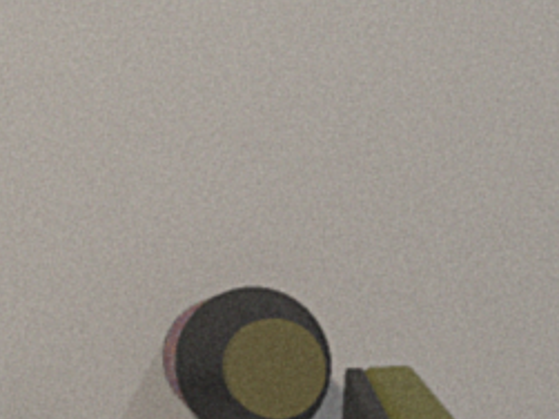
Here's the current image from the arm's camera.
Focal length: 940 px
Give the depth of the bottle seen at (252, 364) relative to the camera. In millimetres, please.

roughly 289 millimetres

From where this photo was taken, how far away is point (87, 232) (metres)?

roughly 0.433 metres

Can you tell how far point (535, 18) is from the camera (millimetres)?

roughly 485 millimetres

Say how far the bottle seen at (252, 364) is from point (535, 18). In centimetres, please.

roughly 27.5 centimetres

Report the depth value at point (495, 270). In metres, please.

roughly 0.464 metres

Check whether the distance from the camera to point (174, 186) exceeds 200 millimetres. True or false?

true

